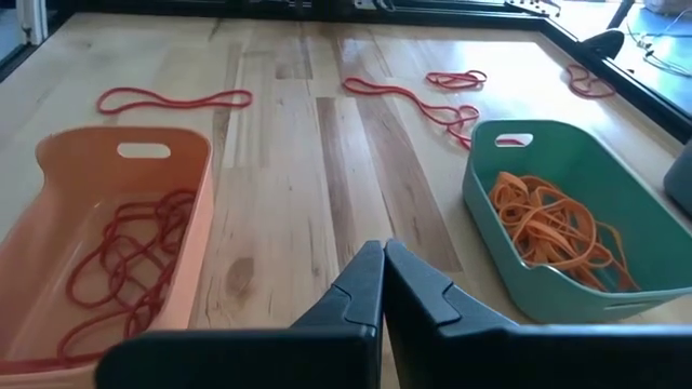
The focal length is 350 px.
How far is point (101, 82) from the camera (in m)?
0.367
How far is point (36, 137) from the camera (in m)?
0.300
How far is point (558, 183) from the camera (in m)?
0.299
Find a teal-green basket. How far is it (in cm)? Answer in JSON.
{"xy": [563, 157], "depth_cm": 29.3}
